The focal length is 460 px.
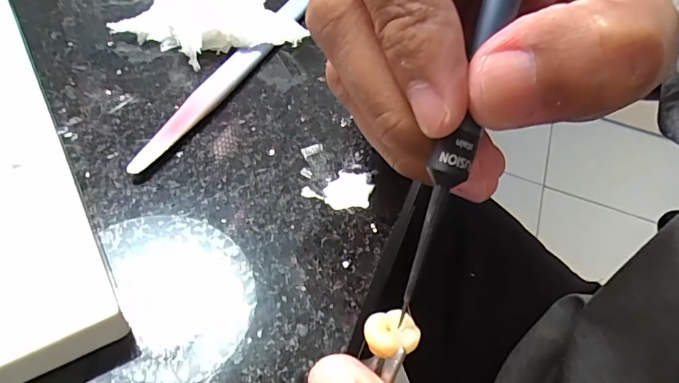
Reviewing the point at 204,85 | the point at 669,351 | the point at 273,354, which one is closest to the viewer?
the point at 273,354

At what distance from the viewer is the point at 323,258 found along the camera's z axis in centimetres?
12.3

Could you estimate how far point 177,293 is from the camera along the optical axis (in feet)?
0.368

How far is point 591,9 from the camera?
0.271 feet

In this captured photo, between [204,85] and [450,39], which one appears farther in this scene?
[204,85]

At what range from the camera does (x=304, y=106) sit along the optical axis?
6.41 inches

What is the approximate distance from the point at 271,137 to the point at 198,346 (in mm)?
70

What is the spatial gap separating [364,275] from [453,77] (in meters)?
0.057

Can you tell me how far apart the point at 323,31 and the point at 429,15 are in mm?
27

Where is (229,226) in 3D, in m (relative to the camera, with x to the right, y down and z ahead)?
(-0.030, 0.009, 0.126)

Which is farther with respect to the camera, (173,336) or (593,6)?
(173,336)

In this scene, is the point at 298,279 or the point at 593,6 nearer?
the point at 593,6

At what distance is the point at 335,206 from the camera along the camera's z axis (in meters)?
0.135

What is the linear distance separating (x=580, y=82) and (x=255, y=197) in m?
0.087

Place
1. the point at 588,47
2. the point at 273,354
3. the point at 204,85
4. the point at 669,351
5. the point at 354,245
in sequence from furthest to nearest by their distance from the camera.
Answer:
the point at 669,351, the point at 204,85, the point at 354,245, the point at 273,354, the point at 588,47

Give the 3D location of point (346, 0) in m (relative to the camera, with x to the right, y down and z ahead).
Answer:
(0.001, -0.040, 0.096)

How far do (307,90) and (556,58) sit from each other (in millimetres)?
99

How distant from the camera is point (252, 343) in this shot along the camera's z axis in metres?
0.105

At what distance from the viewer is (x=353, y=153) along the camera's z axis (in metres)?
0.149

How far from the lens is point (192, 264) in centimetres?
11.8

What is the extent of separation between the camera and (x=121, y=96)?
0.513 feet

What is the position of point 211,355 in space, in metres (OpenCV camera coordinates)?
(-0.028, 0.036, 0.103)

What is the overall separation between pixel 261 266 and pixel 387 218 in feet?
0.127
